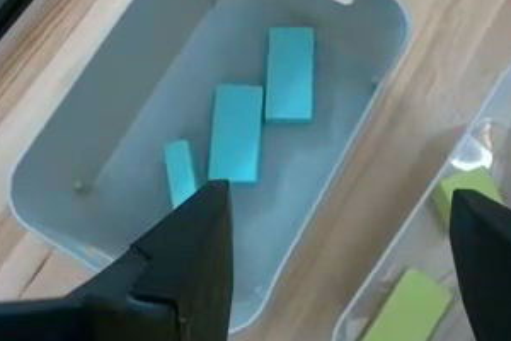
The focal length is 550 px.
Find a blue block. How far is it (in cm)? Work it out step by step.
Position in the image: (288, 108)
Opposite edges: (290, 28), (290, 121)
Size in pixels = 121 - 28 = 93 px
True size ≈ 6.1 cm
Depth = focal length · true size / size in pixels = 550 · 6.1 / 93 = 36.1 cm
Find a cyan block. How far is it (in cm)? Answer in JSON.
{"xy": [177, 149], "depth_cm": 31.9}
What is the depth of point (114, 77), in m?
0.309
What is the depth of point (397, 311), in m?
0.312
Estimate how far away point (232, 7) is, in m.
0.371
